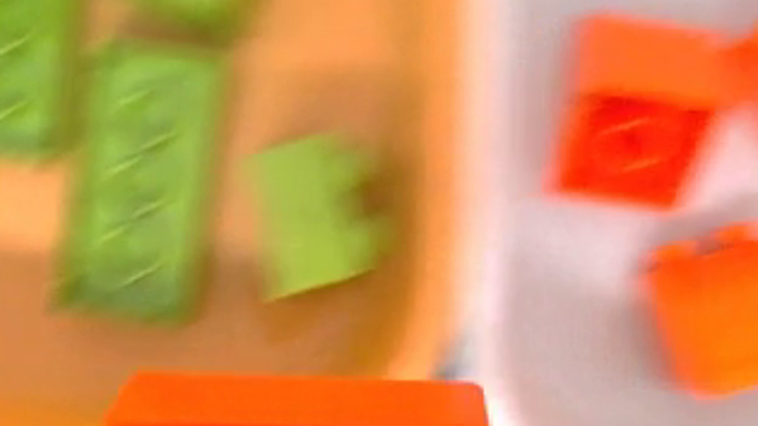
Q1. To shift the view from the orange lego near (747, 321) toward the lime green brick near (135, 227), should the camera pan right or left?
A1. left

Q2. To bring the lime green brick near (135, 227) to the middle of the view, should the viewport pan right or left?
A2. left

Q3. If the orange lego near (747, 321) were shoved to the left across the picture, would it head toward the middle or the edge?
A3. the middle

